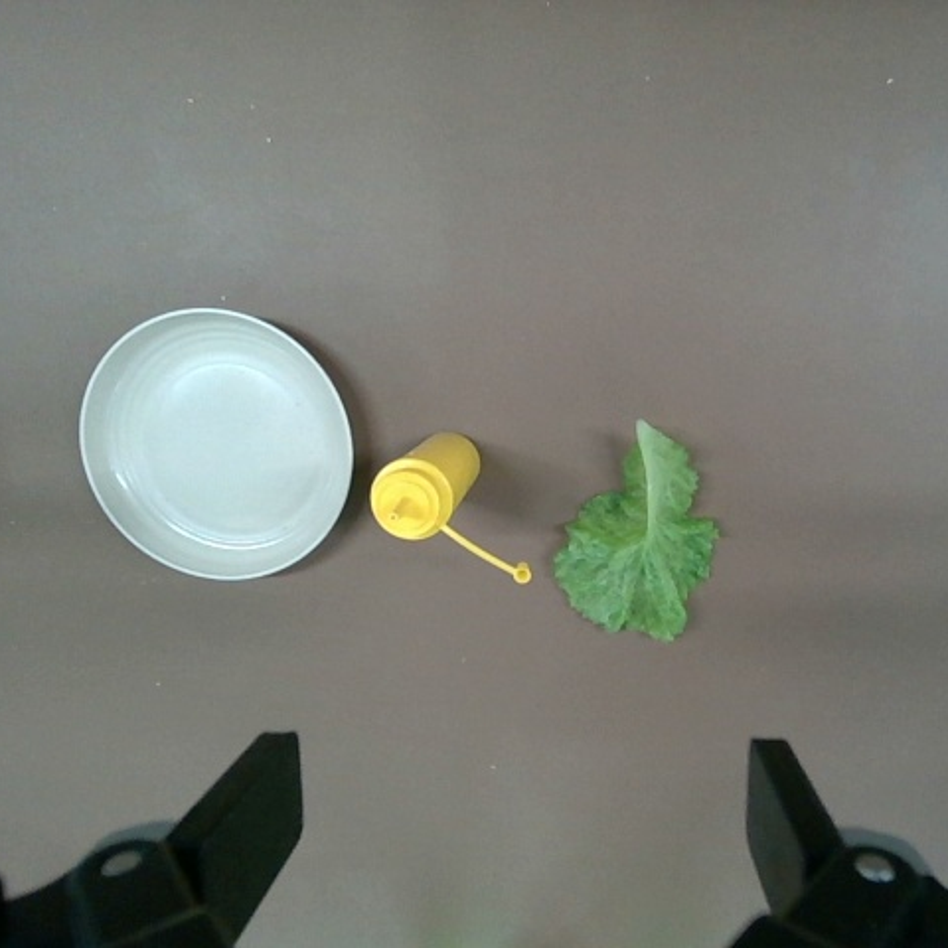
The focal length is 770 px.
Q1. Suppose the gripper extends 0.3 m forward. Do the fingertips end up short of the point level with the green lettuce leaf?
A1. Yes

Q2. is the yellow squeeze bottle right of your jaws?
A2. No

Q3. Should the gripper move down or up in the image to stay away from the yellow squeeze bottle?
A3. Down

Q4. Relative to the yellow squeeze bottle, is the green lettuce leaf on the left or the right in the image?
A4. Right

